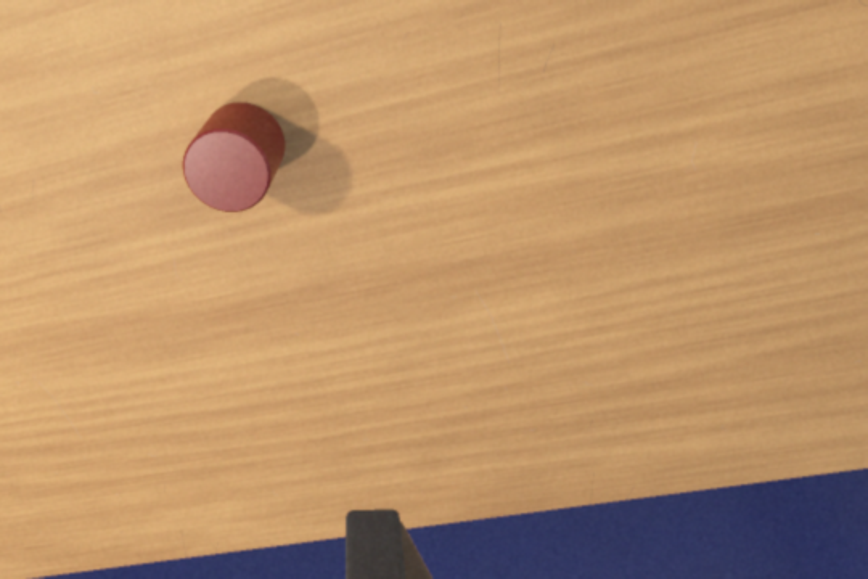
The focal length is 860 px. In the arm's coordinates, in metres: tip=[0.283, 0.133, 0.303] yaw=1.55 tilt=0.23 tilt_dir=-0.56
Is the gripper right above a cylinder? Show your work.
Cylinder: at (233, 156)
Spot straight below the gripper: (363, 6)
Error right in the picture ≈ -0.059 m
Error up in the picture ≈ -0.061 m
Picture right, in the arm's axes = (cos(yaw), sin(yaw)) = (cos(1.55), sin(1.55)) = (0.021, 1.000)
Picture up, in the arm's axes = (-sin(yaw), cos(yaw)) = (-1.000, 0.021)
Move = error right × picture right + error up × picture up = -0.059 × (0.021, 1.000) + (-0.061) × (-1.000, 0.021) = (0.060, -0.060) m
New position = tip + move = (0.283, 0.133) + (0.060, -0.060) = (0.343, 0.073) m
Length of the move = √(0.060² + (-0.060)²) = 0.085 m
Lined up (within 0.02 m)? 0.085 ≥ 0.02, so no
